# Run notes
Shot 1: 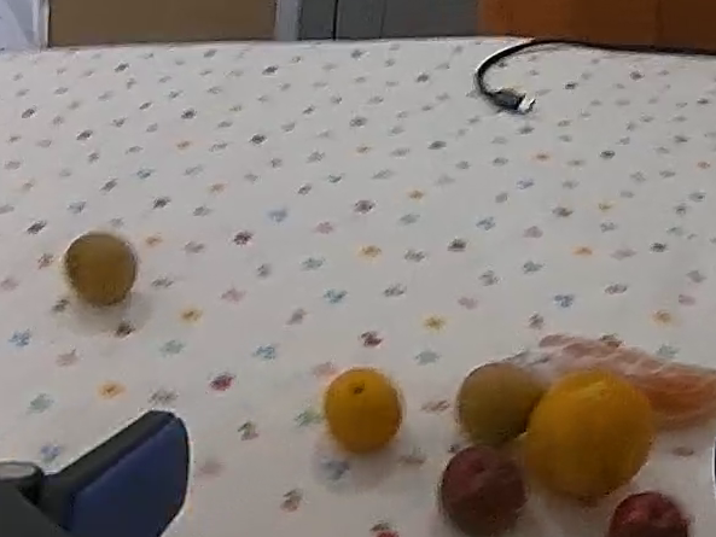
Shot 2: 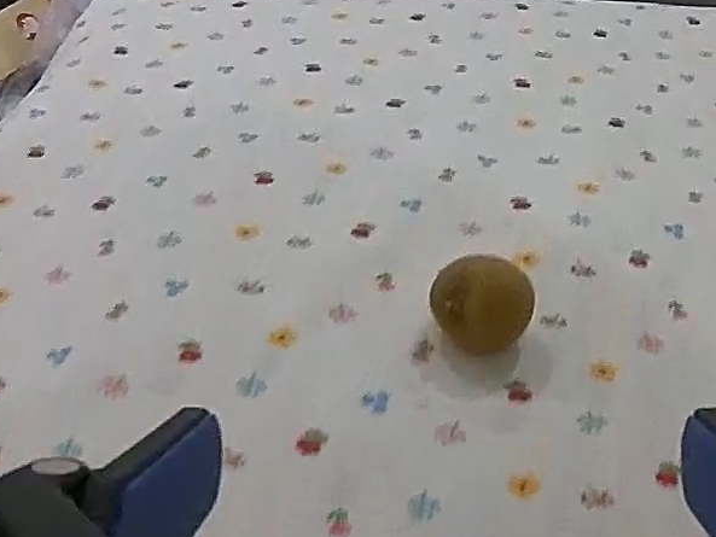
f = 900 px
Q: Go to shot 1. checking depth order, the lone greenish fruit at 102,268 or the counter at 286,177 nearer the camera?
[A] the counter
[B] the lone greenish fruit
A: [B] the lone greenish fruit
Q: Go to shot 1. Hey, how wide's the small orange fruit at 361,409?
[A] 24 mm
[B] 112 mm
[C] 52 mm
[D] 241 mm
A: [A] 24 mm
